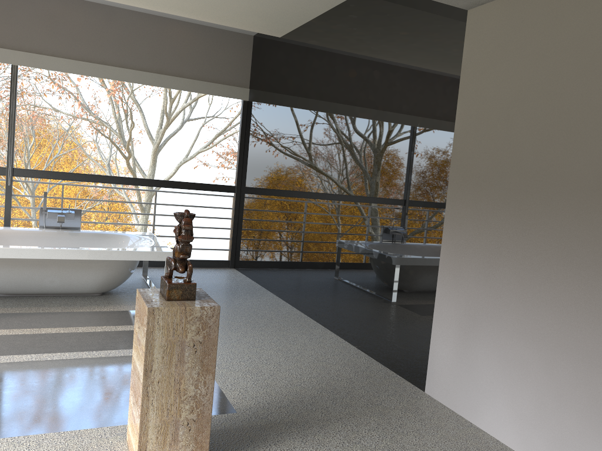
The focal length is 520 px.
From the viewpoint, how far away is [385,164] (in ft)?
12.3

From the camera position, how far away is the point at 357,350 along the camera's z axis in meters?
3.92

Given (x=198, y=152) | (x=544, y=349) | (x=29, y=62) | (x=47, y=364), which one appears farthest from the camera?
(x=198, y=152)

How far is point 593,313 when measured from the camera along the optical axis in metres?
2.24

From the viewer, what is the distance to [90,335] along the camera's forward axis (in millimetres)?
3711

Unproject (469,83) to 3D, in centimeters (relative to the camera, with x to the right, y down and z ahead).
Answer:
(97, -79, 301)

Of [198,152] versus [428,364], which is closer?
[428,364]

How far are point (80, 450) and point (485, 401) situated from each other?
2.00m

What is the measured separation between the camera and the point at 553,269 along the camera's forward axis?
243 cm

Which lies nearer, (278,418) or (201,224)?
(278,418)

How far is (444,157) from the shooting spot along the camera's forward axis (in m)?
3.17

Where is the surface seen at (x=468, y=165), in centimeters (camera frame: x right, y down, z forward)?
(96, -31, 298)

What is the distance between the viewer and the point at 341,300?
4222mm

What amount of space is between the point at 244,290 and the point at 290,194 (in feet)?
3.86

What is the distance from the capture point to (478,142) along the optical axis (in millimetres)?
2917

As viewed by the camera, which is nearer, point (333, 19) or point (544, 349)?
point (544, 349)

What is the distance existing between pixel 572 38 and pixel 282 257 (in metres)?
3.54

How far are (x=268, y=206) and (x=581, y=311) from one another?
12.9ft

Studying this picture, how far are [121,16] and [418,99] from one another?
161 inches

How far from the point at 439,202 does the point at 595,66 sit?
1153mm

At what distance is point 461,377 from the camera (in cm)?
294

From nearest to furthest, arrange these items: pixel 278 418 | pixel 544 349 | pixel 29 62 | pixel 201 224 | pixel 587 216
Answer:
1. pixel 587 216
2. pixel 544 349
3. pixel 278 418
4. pixel 29 62
5. pixel 201 224

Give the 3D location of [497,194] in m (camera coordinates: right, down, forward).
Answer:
(1.04, -0.14, 2.77)
